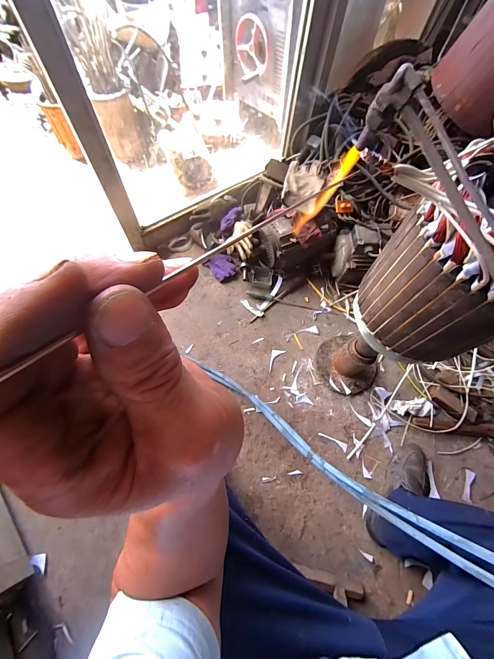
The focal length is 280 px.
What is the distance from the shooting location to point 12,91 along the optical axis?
4.539 ft

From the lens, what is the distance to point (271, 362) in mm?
942

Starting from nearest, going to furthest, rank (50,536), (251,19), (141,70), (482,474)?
1. (50,536)
2. (482,474)
3. (251,19)
4. (141,70)

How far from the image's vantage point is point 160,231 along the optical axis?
1017 millimetres

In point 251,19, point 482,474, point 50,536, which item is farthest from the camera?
point 251,19

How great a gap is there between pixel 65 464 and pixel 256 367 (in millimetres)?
863

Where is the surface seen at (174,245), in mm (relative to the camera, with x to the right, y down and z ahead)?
(-281, -326, 1076)

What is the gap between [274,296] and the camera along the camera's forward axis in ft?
3.36

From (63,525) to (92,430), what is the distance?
2.937ft

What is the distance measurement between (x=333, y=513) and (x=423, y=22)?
6.157ft

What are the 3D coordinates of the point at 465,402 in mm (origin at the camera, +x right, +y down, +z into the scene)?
(682, 227, 869)

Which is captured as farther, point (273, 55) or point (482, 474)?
point (273, 55)

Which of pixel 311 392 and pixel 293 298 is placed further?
pixel 293 298

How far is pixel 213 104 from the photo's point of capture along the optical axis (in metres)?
1.41

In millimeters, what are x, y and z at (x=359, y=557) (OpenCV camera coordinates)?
(297, 599, 732)

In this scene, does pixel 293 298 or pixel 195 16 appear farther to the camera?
pixel 195 16

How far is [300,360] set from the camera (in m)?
0.94

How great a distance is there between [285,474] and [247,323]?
1.617 ft

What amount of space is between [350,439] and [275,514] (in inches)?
12.03

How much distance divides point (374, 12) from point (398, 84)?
126.9cm

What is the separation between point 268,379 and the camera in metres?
0.92

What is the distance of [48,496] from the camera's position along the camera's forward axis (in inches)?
3.09

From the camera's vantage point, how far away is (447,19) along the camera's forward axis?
1.07 metres
